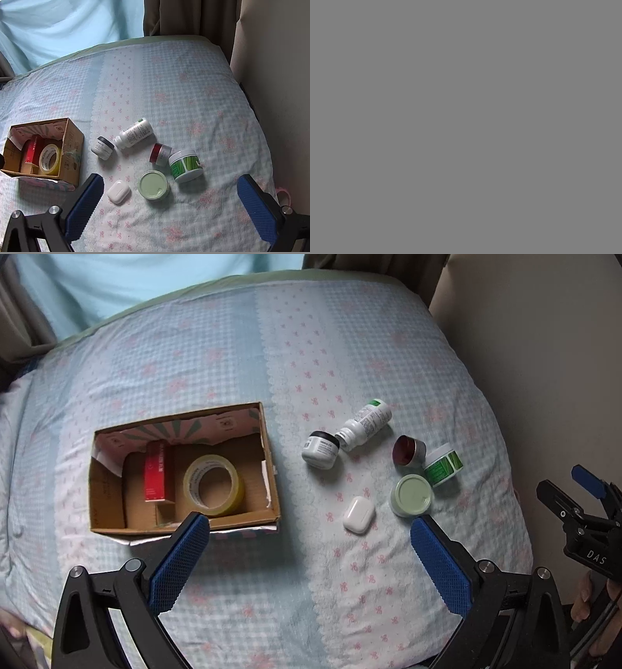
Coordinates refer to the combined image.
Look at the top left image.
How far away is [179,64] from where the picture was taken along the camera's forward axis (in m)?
0.58

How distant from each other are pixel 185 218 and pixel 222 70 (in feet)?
1.76

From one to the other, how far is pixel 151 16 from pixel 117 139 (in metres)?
0.65

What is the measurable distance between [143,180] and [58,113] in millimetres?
427

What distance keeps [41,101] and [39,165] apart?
0.34 m

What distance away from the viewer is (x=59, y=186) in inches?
14.22

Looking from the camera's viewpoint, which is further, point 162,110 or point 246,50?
point 246,50

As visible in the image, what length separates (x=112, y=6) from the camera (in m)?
0.73

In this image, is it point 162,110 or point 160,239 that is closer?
point 160,239

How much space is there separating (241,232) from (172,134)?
0.32m

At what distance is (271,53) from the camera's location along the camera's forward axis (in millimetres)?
434

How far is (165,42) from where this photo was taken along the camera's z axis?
66.4 cm

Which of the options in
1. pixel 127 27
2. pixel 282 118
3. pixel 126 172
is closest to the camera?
pixel 126 172

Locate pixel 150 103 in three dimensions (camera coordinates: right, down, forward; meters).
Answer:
(-0.015, -0.072, 0.499)

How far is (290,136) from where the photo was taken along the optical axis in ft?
1.29

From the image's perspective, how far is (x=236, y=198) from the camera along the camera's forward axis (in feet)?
1.04

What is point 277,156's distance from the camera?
1.542 feet

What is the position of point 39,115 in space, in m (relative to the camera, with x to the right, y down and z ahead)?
(-0.492, -0.046, 0.543)

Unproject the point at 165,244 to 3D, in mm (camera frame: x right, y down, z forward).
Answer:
(17, 263, 283)

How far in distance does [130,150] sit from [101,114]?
0.16m

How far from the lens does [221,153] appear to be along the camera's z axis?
1.253ft

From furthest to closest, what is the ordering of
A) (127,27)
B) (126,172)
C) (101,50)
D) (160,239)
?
(127,27)
(101,50)
(126,172)
(160,239)

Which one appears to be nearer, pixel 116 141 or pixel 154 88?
pixel 116 141
